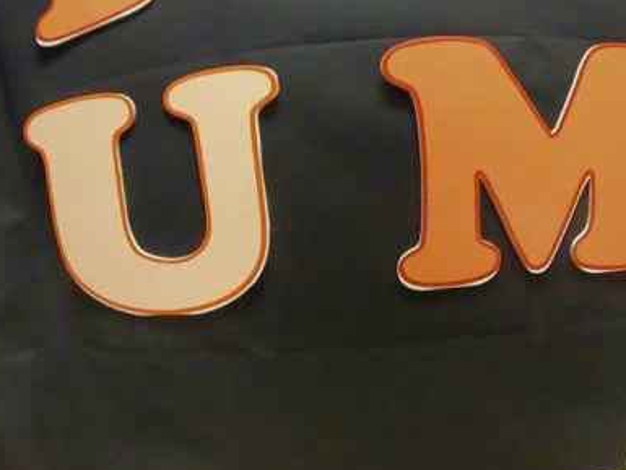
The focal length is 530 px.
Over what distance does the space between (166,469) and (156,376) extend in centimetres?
13.9

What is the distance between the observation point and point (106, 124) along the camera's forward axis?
1.783 ft

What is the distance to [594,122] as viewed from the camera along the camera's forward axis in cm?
50.1

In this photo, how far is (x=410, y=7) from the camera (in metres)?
0.51

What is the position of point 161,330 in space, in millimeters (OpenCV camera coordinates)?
(-167, 119, 547)

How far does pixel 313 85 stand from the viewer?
1.711 ft

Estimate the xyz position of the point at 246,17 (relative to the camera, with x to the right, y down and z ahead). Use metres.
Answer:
(-0.070, -0.274, 0.525)

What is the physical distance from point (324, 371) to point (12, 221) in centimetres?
42.8

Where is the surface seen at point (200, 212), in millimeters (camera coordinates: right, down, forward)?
(-118, -28, 540)

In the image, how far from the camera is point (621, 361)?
0.53 metres

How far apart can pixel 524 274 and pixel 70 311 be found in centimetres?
51.2

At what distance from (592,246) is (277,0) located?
455mm

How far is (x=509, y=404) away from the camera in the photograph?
0.53m

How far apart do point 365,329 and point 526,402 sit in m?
0.22

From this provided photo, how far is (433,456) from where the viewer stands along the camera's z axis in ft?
1.77

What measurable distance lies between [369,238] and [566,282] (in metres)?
0.22

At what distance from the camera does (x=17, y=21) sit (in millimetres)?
553

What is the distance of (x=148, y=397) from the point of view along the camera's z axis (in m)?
0.55
